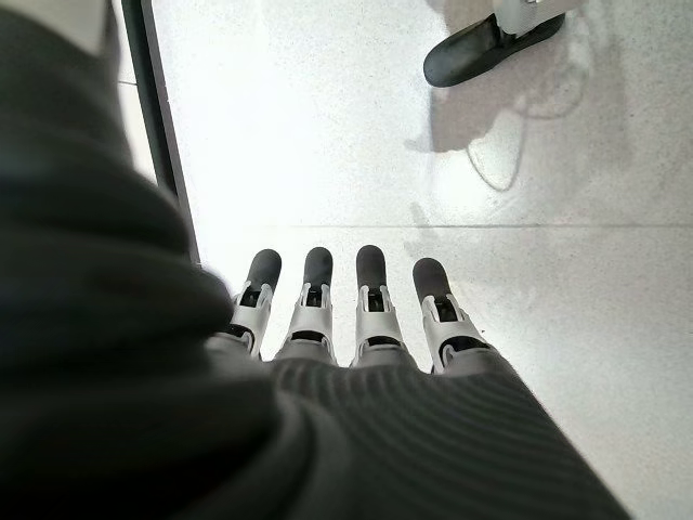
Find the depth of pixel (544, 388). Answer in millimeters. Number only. 611
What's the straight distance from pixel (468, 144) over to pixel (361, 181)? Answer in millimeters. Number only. 192
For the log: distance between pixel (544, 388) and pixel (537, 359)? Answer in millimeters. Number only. 64
